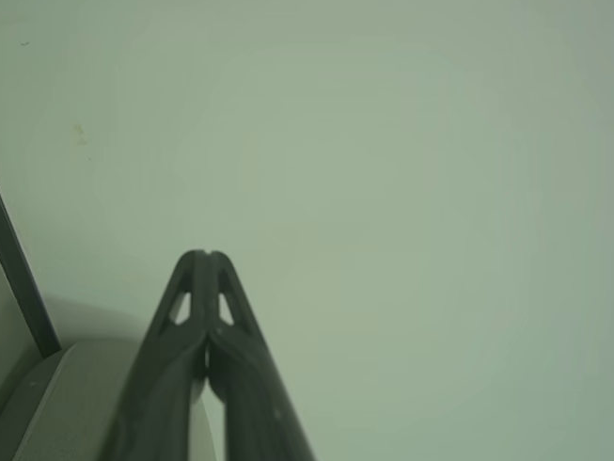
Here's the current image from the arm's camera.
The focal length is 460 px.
> Please identify which of the surface at (600, 400) and the surface at (590, 79) is nearest the camera.
the surface at (590, 79)
